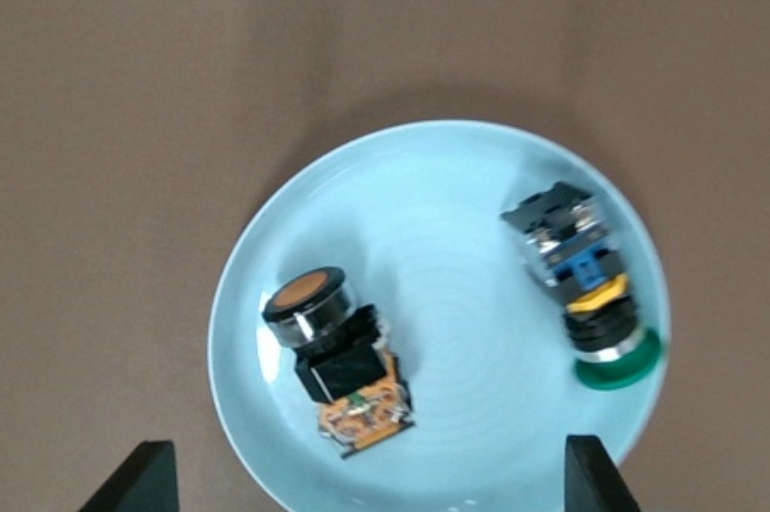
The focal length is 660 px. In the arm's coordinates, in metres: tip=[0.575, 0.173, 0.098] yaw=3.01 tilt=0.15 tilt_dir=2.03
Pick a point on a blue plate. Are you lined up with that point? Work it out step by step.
Blue plate: at (401, 207)
Spot straight below the gripper: (368, 311)
Error right in the image ≈ 0.014 m
Error up in the image ≈ 0.037 m
Image right, in the arm's axes = (cos(yaw), sin(yaw)) = (cos(3.01), sin(3.01)) = (-0.991, 0.131)
Image up, in the arm's axes = (-sin(yaw), cos(yaw)) = (-0.131, -0.991)
Move = error right × image right + error up × image up = 0.014 × (-0.991, 0.131) + 0.037 × (-0.131, -0.991) = (-0.019, -0.035) m
Target = tip + move = (0.575, 0.173) + (-0.019, -0.035) = (0.556, 0.138) m
Distance to move = √((-0.019)² + (-0.035)²) = 0.040 m
Lined up (within 0.02 m)? 0.040 ≥ 0.02, so no
